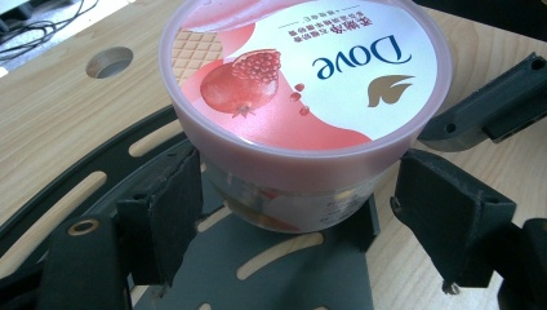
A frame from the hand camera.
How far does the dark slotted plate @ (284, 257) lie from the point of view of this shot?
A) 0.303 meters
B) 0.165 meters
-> B) 0.165 meters
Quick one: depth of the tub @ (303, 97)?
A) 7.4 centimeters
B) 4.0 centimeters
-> A) 7.4 centimeters
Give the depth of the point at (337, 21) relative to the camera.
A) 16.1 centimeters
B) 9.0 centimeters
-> B) 9.0 centimeters
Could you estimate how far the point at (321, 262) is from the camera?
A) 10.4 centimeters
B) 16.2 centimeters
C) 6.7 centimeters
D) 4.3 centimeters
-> B) 16.2 centimeters
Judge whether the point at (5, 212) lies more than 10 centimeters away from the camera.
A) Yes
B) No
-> A) Yes
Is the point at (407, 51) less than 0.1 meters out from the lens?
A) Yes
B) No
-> A) Yes
